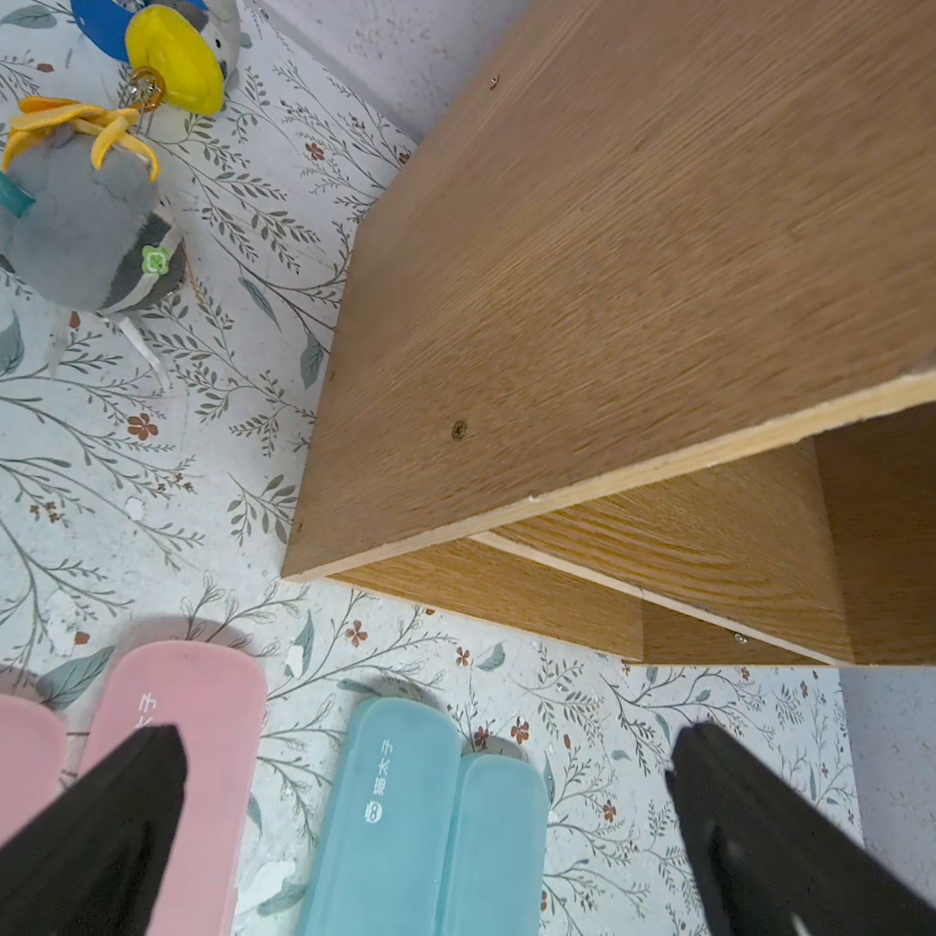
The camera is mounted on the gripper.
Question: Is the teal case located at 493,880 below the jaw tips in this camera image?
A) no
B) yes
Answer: B)

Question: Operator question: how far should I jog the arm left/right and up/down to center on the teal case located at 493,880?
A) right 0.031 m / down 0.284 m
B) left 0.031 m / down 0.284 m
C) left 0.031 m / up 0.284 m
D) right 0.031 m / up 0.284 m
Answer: A)

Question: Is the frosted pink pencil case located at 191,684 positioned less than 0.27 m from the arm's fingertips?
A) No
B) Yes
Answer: B)

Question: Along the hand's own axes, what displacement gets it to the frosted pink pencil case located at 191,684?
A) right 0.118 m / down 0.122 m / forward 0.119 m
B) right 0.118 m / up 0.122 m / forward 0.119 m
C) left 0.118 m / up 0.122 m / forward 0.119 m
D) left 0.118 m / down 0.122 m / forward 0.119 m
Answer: D)

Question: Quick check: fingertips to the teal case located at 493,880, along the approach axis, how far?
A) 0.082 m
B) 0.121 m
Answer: B)

